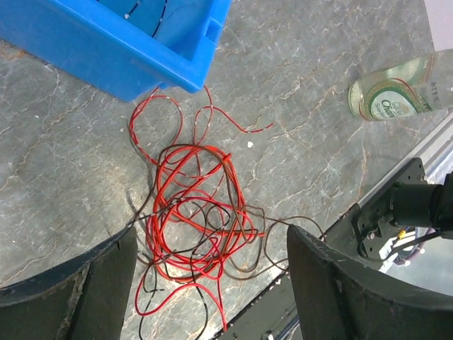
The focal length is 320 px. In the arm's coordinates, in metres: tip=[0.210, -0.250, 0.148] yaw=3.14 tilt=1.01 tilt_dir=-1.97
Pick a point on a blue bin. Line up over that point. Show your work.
Blue bin: pixel (128, 47)
Where the gripper would land: (126, 221)
Gap right in the picture ≈ -0.031 m
Gap up in the picture ≈ 0.092 m
Picture right, in the arm's axes = (cos(yaw), sin(yaw)) = (cos(3.14), sin(3.14)) = (-1.000, 0.002)
Picture up, in the arm's axes = (-sin(yaw), cos(yaw)) = (-0.002, -1.000)
Move = gap right * picture right + gap up * picture up = -0.031 * (-1.000, 0.002) + 0.092 * (-0.002, -1.000) = (0.031, -0.092) m
Target = tip + move = (0.210, -0.250) + (0.031, -0.092) = (0.241, -0.342) m
Length of the move = sqrt(0.031^2 + (-0.092)^2) = 0.097 m
Lined up before moving (within 0.02 m)? 0.097 >= 0.02, so no
